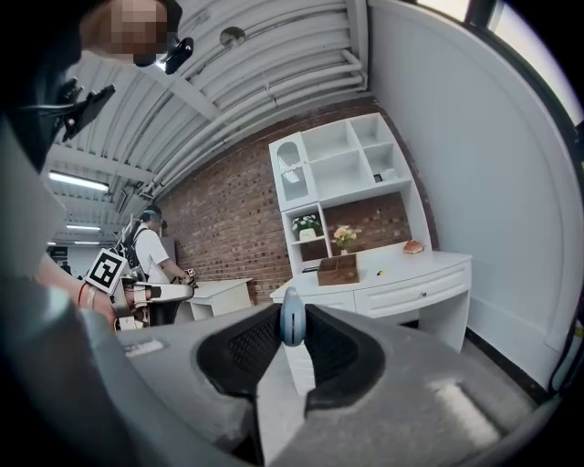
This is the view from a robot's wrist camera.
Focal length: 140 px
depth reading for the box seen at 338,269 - 60.9 cm.
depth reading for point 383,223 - 108.7 cm.
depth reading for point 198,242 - 176.3 cm.
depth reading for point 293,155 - 103.6 cm.
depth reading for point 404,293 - 46.2 cm.
